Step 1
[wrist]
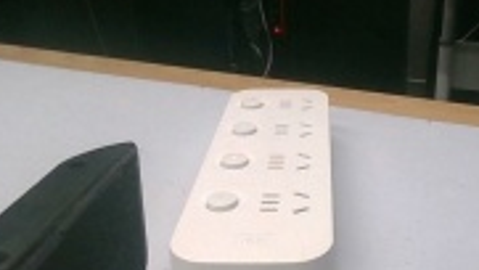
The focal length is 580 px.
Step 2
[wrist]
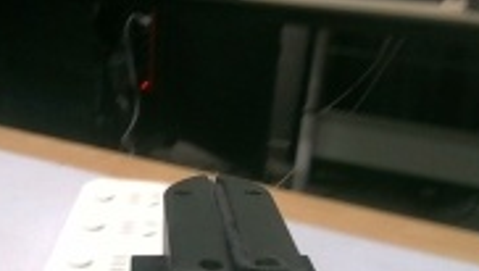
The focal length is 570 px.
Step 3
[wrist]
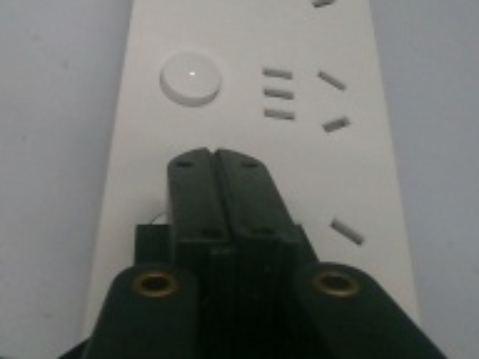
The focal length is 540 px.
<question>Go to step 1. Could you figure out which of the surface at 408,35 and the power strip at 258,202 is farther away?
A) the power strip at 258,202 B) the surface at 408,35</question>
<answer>B)</answer>
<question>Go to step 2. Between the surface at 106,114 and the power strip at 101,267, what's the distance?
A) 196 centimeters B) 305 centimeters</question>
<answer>A)</answer>
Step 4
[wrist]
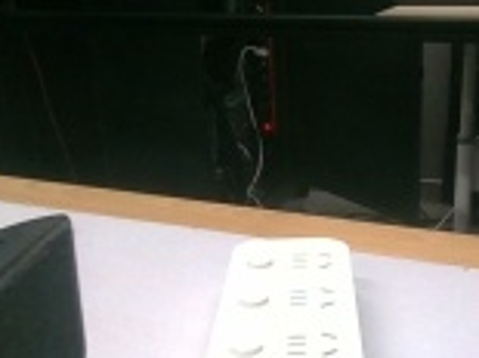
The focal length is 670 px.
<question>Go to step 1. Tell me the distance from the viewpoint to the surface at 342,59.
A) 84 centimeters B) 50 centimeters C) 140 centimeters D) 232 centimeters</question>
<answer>D)</answer>
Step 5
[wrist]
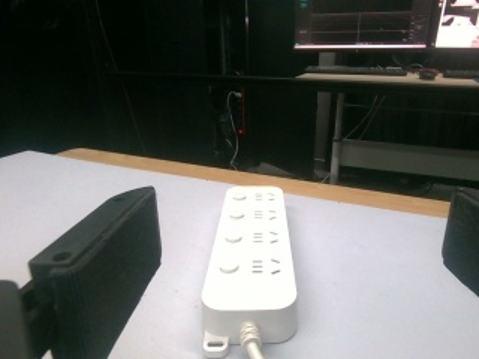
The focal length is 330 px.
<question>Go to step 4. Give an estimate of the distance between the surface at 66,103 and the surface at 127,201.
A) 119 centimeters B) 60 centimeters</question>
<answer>A)</answer>
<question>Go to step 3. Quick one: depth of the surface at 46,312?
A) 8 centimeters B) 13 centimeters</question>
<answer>B)</answer>
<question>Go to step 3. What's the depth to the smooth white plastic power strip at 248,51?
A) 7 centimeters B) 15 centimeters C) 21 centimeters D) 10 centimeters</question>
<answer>B)</answer>
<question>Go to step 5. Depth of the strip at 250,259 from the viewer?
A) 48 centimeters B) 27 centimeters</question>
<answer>B)</answer>
